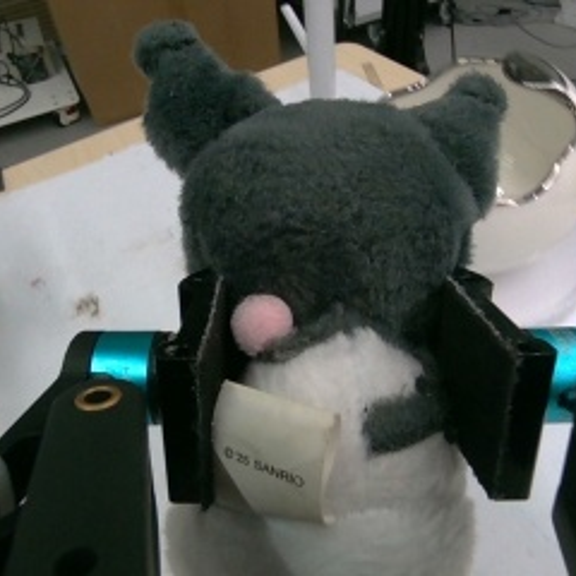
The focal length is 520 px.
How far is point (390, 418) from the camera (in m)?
0.077
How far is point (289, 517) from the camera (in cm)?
7.4
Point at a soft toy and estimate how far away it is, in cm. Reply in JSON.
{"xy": [337, 195], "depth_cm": 7.9}
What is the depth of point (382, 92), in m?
0.522
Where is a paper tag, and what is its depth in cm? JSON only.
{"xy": [274, 435], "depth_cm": 7.2}
